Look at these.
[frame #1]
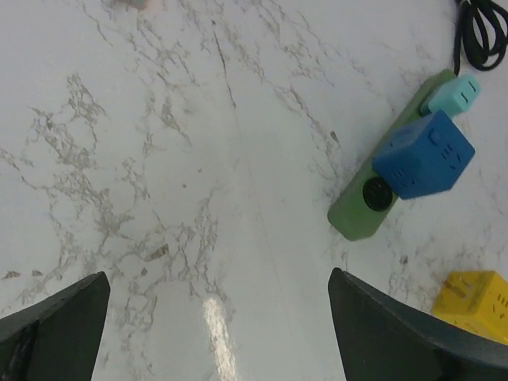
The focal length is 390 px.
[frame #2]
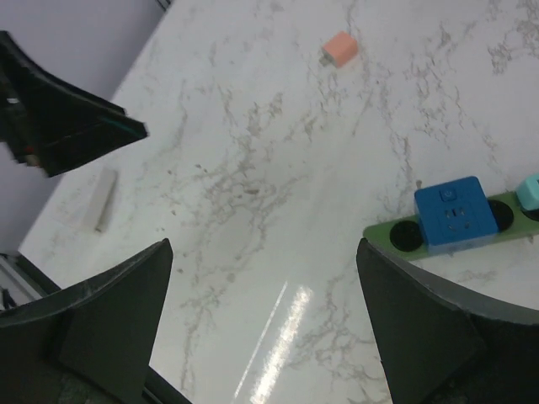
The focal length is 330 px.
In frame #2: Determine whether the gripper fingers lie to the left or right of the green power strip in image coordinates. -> left
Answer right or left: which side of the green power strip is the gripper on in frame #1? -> left
